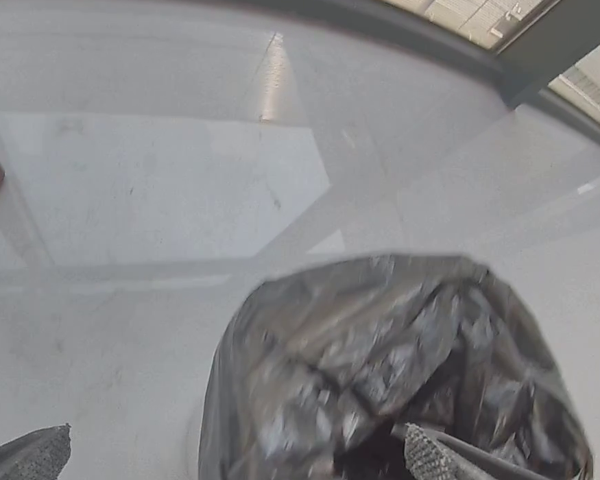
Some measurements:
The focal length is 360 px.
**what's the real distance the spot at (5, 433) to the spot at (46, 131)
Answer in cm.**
33.4 cm

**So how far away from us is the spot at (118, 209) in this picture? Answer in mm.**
356 mm

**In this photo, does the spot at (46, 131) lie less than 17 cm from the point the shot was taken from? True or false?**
false

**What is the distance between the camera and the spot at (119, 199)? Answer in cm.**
36.0 cm

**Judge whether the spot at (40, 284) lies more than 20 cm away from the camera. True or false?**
true

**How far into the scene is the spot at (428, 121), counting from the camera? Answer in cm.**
71.0 cm

